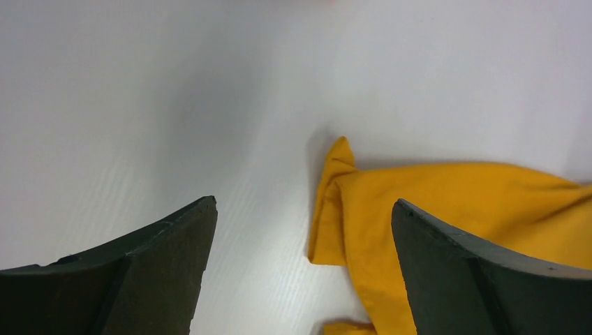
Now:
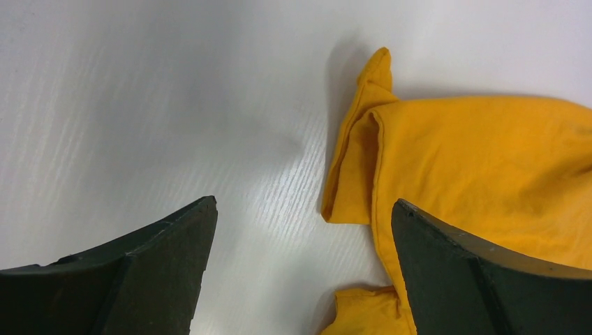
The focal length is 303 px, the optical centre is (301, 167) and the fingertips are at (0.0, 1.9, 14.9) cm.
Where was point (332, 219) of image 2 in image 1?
[315, 260]
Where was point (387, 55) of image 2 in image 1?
[345, 141]
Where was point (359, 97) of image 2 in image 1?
[327, 170]
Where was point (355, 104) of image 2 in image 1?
[325, 175]
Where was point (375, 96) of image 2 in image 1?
[339, 169]
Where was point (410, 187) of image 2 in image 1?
[375, 236]
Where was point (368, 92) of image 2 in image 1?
[333, 166]
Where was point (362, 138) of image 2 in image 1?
[334, 199]
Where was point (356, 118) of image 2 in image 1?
[326, 185]
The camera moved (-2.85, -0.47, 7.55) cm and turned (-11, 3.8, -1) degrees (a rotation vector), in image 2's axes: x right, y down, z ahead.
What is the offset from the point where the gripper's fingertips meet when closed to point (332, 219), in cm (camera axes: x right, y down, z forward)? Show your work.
Same point in image 1: (315, 260)
Lens distortion: small
Corrected for the turn = (315, 260) rotated by (11, -3.8, 1) degrees = (294, 199)
Parallax in x = 294 − 332 = -38 px
Pixels from centre = 294 − 301 = -7 px
Depth = (focal length × move right − pixels from centre × move ahead) ÷ parallax = (303 × (-2.85) − (-7) × 7.55) ÷ (-38) = (-863.55 − (-52.85)) ÷ (-38) = -810.7 ÷ (-38) = 21.3 cm
Right of the camera = (x − centre x) × depth ÷ focal length = (332 − 301) × 21.3 ÷ 303 = 2.2 cm
Down from the camera = (y − centre y) × depth ÷ focal length = (219 − 167) × 21.3 ÷ 303 = 3.7 cm
From the fingertips = (right, down, depth) − fingertips = (2.2, 3.7, 21.3) − (0.0, 1.9, 14.9) = (2.2, 1.8, 6.4) cm
Is that point where the fingertips would close? no
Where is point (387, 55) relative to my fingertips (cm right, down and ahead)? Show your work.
Same point in image 1: (345, 141)
Lens distortion: small
Corrected for the turn = (345, 141) rotated by (11, -3.8, 1) degrees = (327, 82)
Parallax in x = 327 − 387 = -60 px
Pixels from centre = 327 − 301 = 26 px
Depth = (focal length × move right − pixels from centre × move ahead) ÷ parallax = (303 × (-2.85) − 26 × 7.55) ÷ (-60) = (-863.55 − 196.3) ÷ (-60) = -1059.85 ÷ (-60) = 17.7 cm
Right of the camera = (x − centre x) × depth ÷ focal length = (387 − 301) × 17.7 ÷ 303 = 5.0 cm
Down from the camera = (y − centre y) × depth ÷ focal length = (55 − 167) × 17.7 ÷ 303 = -6.5 cm
From the fingertips = (right, down, depth) − fingertips = (5.0, -6.5, 17.7) − (0.0, 1.9, 14.9) = (5.0, -8.4, 2.8) cm
Is that point where the fingertips would close? no
